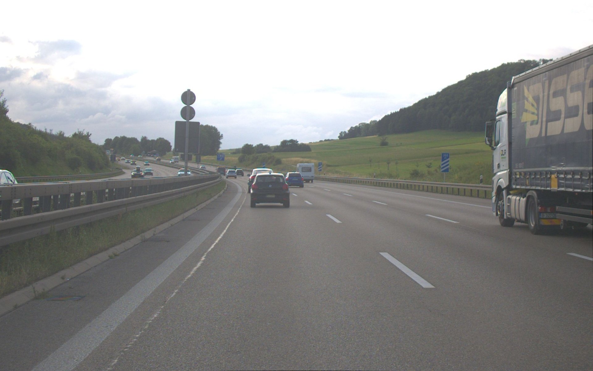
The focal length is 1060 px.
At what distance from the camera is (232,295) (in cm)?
1315

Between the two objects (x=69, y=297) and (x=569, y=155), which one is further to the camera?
(x=569, y=155)

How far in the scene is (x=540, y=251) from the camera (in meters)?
20.5

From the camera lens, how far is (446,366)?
328 inches

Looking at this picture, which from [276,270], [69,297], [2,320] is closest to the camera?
[2,320]

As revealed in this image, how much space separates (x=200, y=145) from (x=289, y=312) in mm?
43204

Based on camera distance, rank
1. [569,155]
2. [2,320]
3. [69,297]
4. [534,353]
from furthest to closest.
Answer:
[569,155]
[69,297]
[2,320]
[534,353]

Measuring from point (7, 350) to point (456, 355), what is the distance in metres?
3.80

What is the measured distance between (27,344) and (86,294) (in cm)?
389

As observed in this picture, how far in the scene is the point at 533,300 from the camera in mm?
12843

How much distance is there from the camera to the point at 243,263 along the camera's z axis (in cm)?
1771

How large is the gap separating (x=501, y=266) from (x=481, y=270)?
78cm

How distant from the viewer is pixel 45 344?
923 centimetres

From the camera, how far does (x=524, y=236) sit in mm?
25247

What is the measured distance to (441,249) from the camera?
21.0 meters

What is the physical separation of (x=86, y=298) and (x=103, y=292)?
639 mm

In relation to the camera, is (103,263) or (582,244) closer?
(103,263)

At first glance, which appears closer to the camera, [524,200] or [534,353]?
[534,353]

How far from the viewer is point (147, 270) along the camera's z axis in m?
16.1

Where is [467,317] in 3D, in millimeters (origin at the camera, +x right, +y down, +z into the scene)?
(1839, 1431, 11245)

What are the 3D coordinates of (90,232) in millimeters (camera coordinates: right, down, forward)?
(-3871, 960, 20084)

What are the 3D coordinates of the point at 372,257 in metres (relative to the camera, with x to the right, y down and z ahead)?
(1.40, 1.35, 18.88)

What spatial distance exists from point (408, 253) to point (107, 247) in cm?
561
